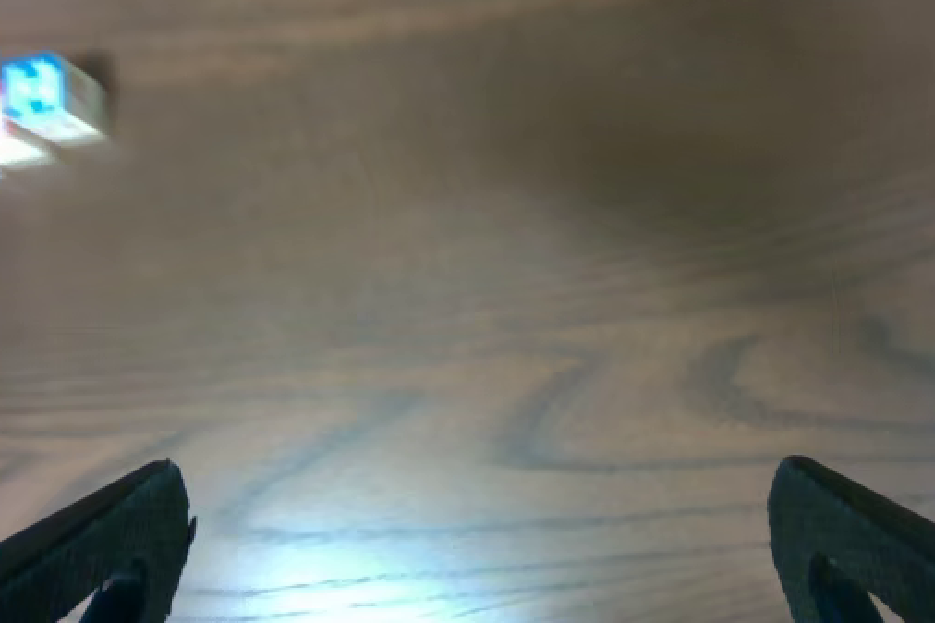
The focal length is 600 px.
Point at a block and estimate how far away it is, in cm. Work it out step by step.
Pixel: (54, 98)
Edges: (53, 54), (53, 143)
Apparent span = 143 - 54 = 89 px
Real span ≈ 4.5 cm
Distance from the camera = focal length × real span / apparent span = 600 × 4.5 / 89 = 30.3 cm
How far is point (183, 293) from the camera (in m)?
0.300
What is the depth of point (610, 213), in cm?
28.9
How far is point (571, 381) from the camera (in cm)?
28.0
